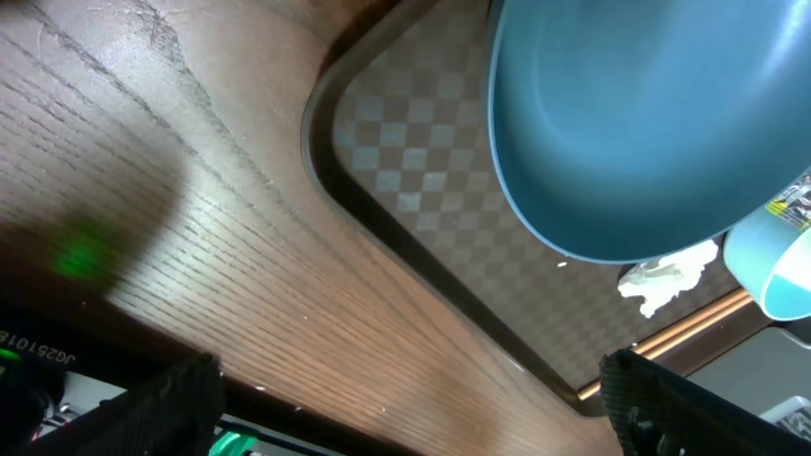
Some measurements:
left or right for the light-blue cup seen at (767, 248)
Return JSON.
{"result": "right"}
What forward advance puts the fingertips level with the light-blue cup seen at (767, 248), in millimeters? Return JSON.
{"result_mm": 150}
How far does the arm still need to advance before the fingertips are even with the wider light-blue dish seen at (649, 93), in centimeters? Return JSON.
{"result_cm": 15.7}
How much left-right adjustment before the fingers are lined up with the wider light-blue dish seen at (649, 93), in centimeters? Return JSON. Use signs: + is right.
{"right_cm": 12.9}
